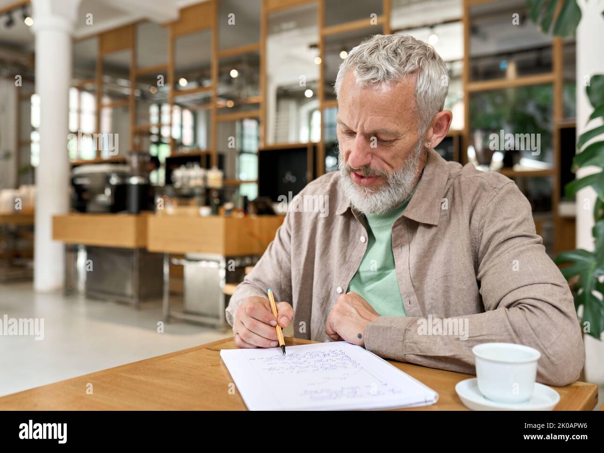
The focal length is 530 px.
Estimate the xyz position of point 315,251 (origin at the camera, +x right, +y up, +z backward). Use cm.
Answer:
(4, -7, -150)

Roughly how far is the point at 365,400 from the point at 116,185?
5.69 m

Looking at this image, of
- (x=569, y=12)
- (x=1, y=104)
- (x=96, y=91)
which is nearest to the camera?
(x=569, y=12)

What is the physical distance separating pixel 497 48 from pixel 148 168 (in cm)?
400

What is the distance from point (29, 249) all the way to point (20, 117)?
560 cm

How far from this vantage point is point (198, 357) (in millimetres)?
1045

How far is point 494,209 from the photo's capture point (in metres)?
1.27

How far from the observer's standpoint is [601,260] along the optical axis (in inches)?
90.6

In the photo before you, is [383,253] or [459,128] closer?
[383,253]

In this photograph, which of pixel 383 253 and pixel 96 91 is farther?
pixel 96 91

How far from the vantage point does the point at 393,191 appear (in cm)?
136

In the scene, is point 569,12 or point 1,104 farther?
point 1,104

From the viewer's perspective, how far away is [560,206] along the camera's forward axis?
4936mm

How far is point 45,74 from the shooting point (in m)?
6.95

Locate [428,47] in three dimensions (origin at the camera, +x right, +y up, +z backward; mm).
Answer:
(316, 449, -1328)

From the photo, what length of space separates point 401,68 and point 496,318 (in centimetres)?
62

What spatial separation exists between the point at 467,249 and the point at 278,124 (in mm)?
6231

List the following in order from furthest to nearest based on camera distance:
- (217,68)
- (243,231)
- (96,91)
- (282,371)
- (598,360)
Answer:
(96,91) > (217,68) > (243,231) > (598,360) > (282,371)

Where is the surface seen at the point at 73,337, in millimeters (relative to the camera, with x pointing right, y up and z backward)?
(-1869, -908, -4336)

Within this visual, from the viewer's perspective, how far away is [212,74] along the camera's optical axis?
26.3 feet

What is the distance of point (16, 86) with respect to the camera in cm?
1269

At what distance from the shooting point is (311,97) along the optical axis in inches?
272

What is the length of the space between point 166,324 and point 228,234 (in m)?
1.13
